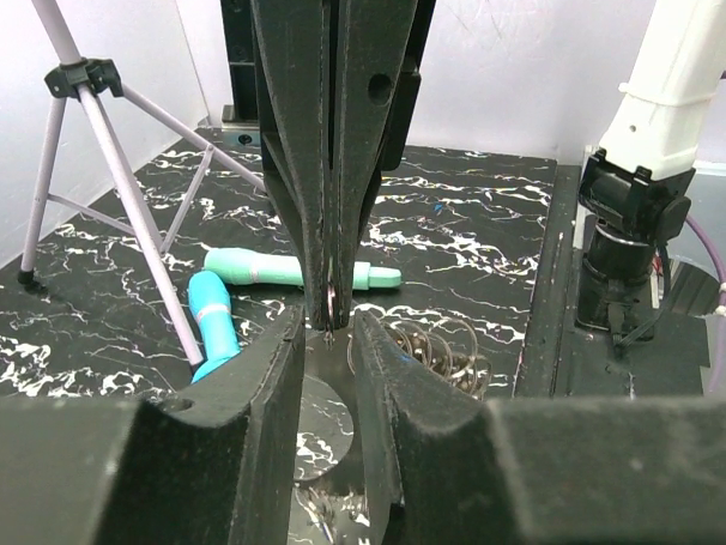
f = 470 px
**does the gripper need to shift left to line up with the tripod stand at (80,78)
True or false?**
True

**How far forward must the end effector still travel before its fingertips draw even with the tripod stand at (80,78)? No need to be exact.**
0.33 m in the pointing direction.

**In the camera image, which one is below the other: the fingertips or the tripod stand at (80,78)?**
In the camera image, the fingertips are below the tripod stand at (80,78).

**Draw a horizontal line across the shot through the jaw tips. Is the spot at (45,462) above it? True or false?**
False.

